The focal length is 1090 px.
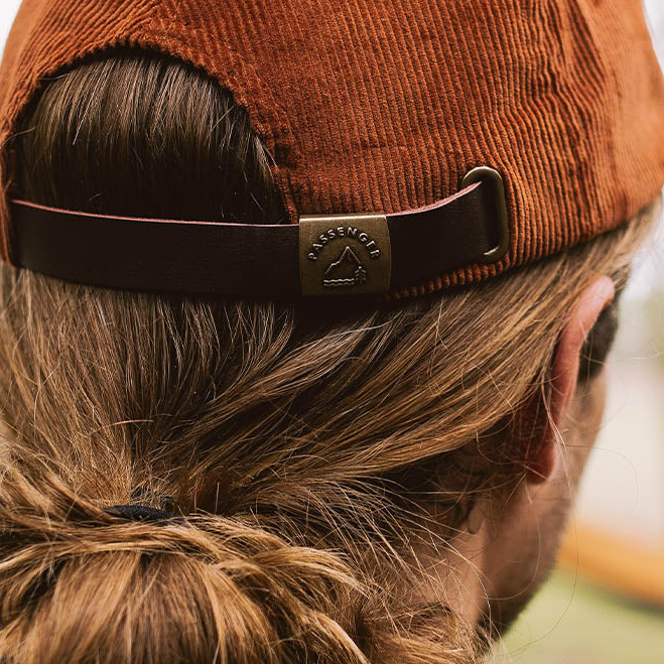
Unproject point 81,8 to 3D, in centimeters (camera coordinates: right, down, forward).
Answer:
(-23, -29, 96)

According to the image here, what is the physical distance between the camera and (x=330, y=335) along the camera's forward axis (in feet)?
3.17

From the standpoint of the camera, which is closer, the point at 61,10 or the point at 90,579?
the point at 90,579

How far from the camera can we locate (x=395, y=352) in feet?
3.21

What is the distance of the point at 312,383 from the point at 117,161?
260 millimetres

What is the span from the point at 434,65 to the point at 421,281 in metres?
0.19

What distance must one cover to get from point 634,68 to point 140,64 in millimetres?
508

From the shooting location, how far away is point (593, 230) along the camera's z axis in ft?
3.43

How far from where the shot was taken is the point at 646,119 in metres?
1.15

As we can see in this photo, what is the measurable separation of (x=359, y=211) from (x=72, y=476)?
338 mm

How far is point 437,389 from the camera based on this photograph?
38.7 inches

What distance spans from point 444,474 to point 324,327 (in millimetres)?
195

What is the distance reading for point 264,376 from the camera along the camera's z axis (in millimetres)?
961

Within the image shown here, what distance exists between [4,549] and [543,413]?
0.51m

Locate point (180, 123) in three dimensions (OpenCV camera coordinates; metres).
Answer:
(-0.13, -0.18, 0.92)

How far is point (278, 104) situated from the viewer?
0.90 metres

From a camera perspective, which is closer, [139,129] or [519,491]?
[139,129]

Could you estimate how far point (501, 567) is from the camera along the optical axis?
118 centimetres

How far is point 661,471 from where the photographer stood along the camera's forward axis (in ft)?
23.4

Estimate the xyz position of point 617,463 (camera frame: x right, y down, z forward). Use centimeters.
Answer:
(186, 85, 737)

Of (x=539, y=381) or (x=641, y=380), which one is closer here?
(x=539, y=381)

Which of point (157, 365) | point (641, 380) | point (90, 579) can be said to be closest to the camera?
point (90, 579)

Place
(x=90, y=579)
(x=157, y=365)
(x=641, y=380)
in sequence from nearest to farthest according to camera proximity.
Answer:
(x=90, y=579) → (x=157, y=365) → (x=641, y=380)
